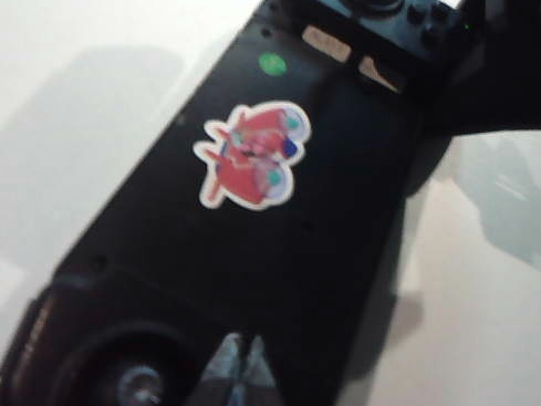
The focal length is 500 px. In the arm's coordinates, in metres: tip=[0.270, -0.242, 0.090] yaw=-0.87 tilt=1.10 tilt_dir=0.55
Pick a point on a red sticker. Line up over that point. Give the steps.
Red sticker: at (252, 154)
Going straight down, the gripper lands at: (194, 404)
Gap right in the picture ≈ 0.006 m
Gap up in the picture ≈ 0.069 m
Picture right, in the arm's axes = (cos(yaw), sin(yaw)) = (cos(-0.87), sin(-0.87)) = (0.645, -0.764)
Picture up, in the arm's axes = (-sin(yaw), cos(yaw)) = (0.764, 0.645)
Move = gap right · picture right + gap up · picture up = 0.006 · (0.645, -0.764) + 0.069 · (0.764, 0.645) = (0.057, 0.040) m
Target = tip + move = (0.270, -0.242) + (0.057, 0.040) = (0.327, -0.202) m
Distance to move = √(0.057² + 0.040²) = 0.070 m
Lined up before the move (within 0.02 m)? 0.070 ≥ 0.02, so no
